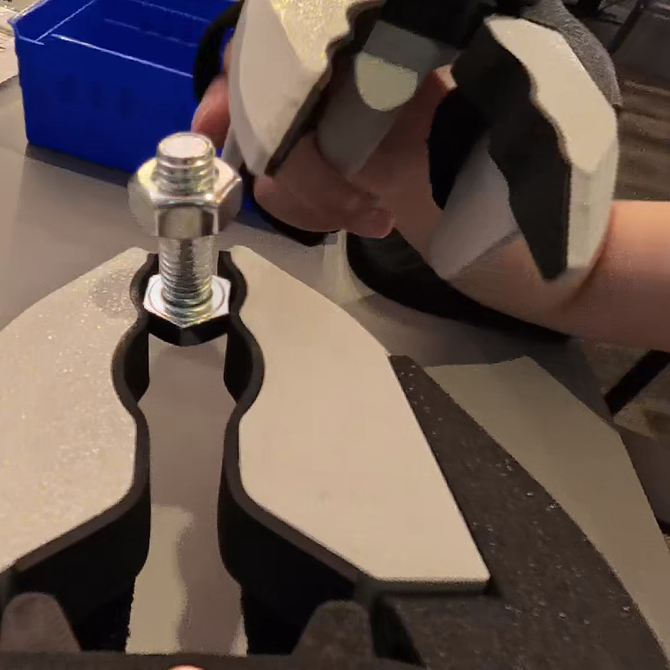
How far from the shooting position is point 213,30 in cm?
30.5

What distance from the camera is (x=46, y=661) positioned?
5.0cm

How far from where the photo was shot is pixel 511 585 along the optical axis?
0.236ft

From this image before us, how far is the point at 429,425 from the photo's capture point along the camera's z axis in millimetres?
90

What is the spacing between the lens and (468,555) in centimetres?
7.4

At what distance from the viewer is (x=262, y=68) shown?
118 millimetres

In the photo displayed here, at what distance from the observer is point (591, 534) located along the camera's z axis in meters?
0.383

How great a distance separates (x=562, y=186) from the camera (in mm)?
131

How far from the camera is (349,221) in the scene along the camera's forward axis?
24.0 cm
